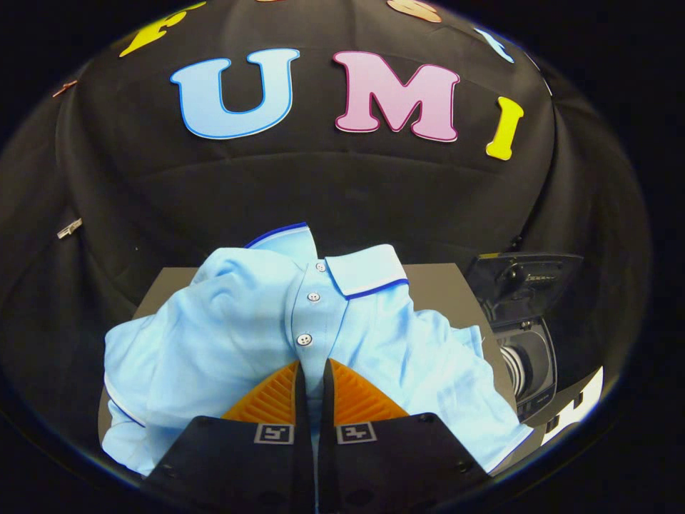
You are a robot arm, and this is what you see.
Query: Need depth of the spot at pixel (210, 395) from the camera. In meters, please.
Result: 0.111 m.
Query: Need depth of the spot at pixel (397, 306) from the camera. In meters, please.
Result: 0.187 m.
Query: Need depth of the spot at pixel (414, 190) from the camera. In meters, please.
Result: 0.695 m.
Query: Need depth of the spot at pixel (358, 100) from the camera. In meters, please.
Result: 0.481 m.
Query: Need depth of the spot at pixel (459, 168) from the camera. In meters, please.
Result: 0.652 m.
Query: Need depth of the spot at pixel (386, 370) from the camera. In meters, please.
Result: 0.138 m.
